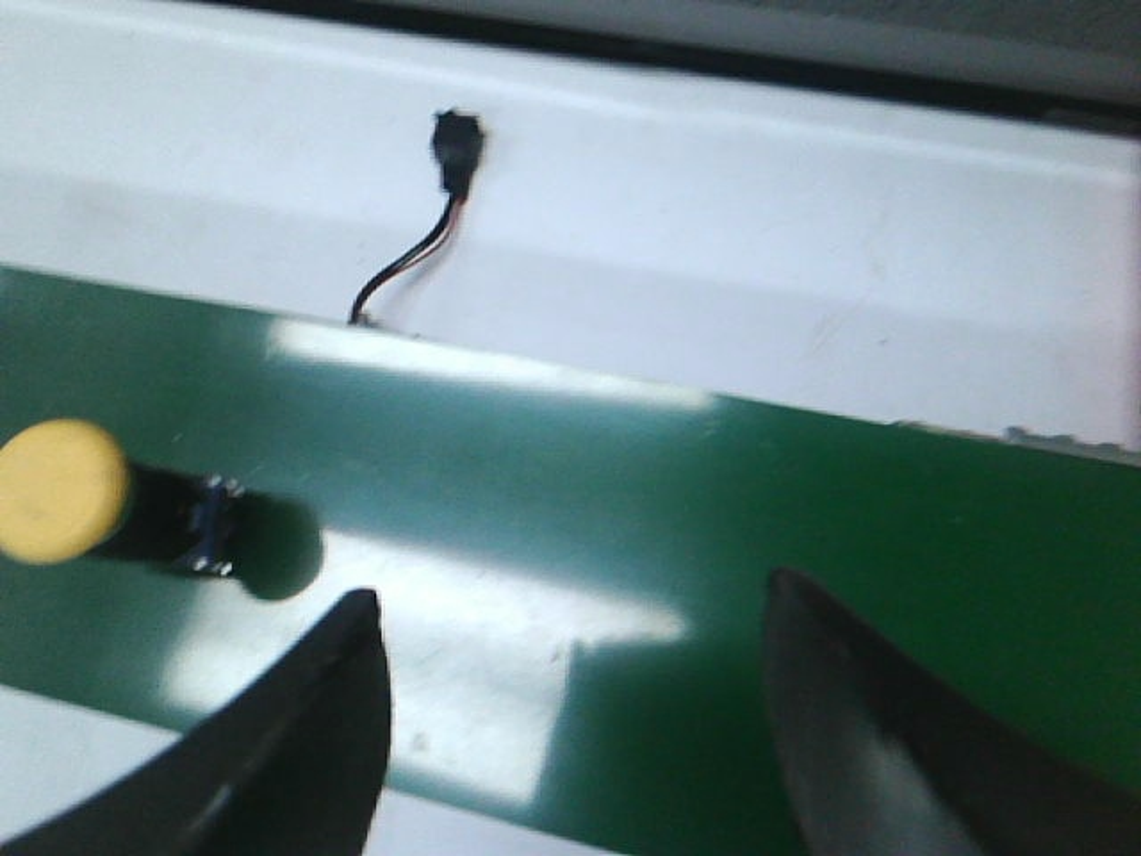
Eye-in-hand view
closer to camera (the small black connector at (457, 141) vs the yellow button): The yellow button
required jaw opening for the small black connector at (457, 141): 2.1 centimeters
the small black connector at (457, 141) max extent: 3.5 centimeters
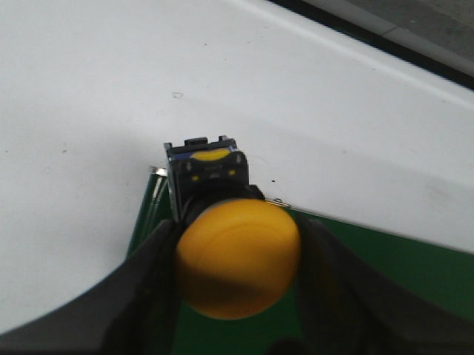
required jaw opening for the yellow button at (238, 259): 3.7 centimeters
